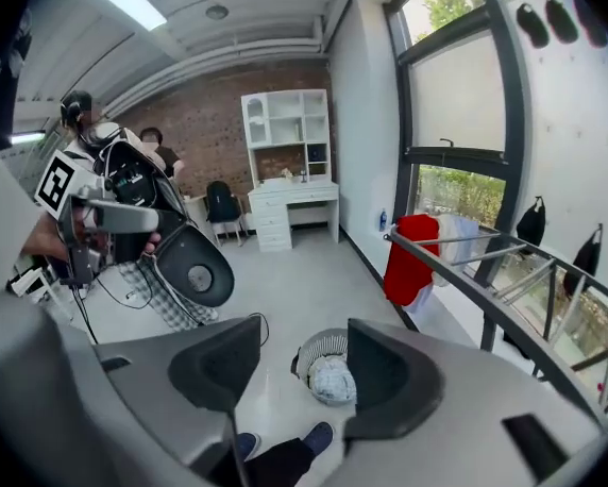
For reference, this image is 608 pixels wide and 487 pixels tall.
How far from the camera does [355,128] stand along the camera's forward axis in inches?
55.49

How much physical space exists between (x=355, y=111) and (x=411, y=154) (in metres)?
0.753

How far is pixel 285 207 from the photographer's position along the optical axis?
5.836 feet

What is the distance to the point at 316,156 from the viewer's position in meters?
1.921

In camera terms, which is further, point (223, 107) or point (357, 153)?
point (223, 107)

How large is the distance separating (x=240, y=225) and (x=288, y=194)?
1142mm

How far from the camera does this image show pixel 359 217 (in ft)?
5.431

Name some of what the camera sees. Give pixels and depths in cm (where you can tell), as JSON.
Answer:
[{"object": "basket", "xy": [324, 363], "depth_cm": 68.1}, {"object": "person", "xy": [168, 158]}]

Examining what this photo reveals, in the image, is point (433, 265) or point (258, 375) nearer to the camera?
point (433, 265)

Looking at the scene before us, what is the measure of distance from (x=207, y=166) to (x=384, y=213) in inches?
95.51

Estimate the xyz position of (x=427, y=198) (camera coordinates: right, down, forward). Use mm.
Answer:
(982, -360, 1073)

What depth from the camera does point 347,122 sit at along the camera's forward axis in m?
1.577

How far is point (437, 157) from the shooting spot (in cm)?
81.8

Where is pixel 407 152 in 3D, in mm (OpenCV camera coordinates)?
(857, -753, 1097)

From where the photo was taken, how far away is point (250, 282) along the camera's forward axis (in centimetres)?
150.5

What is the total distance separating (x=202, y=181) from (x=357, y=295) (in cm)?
257.8

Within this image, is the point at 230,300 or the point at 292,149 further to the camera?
the point at 292,149

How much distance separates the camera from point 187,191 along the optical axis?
2.163 meters
